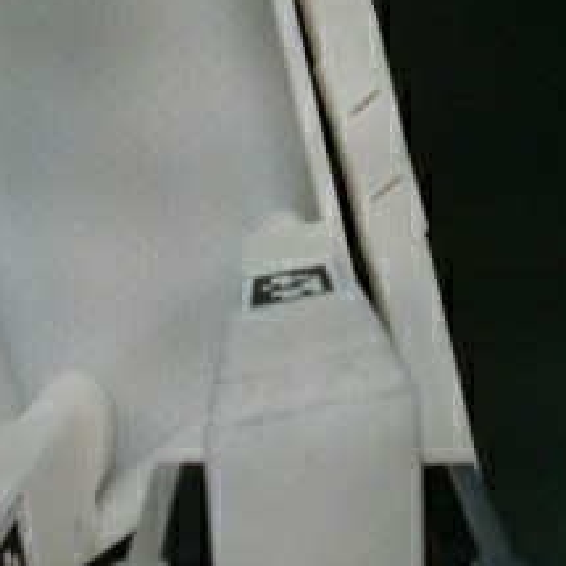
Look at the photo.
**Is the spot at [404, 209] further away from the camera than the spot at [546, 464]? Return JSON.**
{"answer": false}

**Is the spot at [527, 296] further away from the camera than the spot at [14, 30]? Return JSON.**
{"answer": true}

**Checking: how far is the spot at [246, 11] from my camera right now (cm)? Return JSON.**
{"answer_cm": 17}

